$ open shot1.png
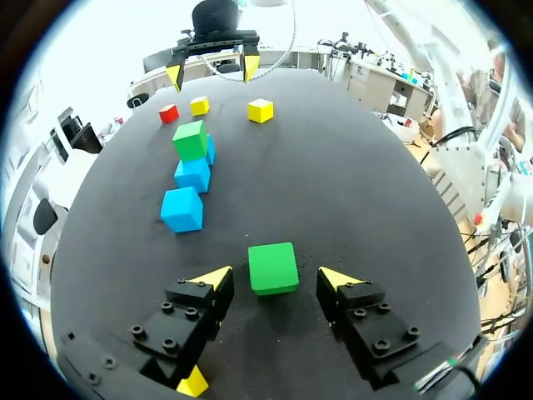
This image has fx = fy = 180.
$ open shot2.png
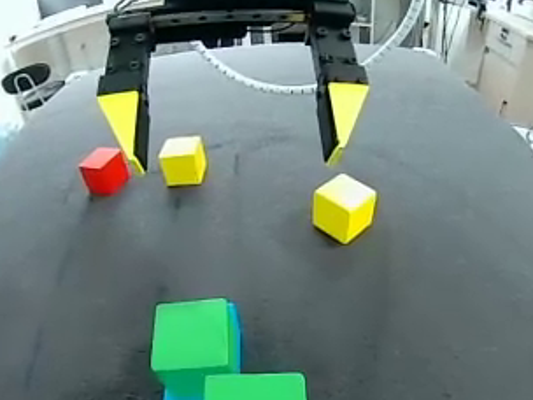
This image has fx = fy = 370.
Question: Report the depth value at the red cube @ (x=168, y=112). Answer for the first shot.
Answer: Close to 11.0 in.

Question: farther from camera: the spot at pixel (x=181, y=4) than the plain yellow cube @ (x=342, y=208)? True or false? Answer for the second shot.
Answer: False.

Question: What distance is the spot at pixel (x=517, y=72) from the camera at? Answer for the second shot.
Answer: Approximately 57.6 in.

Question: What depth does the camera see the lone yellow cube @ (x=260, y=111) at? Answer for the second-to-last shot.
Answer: I'd estimate 9.8 in.

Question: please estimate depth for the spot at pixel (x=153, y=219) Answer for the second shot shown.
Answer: Looks like 11.0 in.

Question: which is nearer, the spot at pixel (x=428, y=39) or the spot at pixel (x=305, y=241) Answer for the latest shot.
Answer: Going with the spot at pixel (x=305, y=241).

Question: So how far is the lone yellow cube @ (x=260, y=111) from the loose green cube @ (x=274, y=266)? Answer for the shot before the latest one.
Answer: Straight line: 9.3 in.

